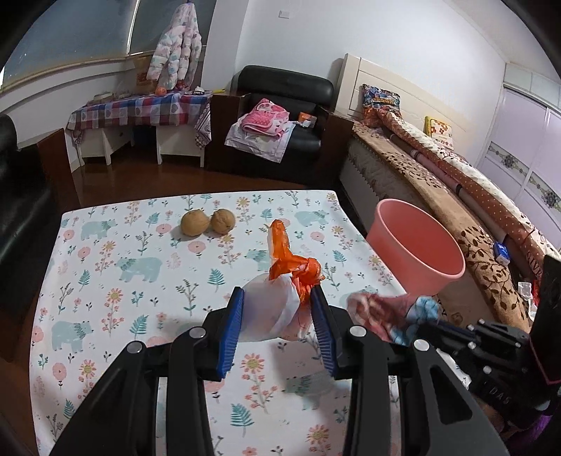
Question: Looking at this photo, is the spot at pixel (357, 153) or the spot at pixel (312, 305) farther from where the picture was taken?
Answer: the spot at pixel (357, 153)

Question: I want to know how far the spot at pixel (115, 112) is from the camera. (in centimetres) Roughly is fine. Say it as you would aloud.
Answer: one hundred one centimetres

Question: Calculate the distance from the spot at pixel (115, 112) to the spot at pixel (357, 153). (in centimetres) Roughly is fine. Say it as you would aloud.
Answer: one hundred seventy centimetres

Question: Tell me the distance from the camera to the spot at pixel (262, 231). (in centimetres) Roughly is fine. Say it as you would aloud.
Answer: thirty-two centimetres

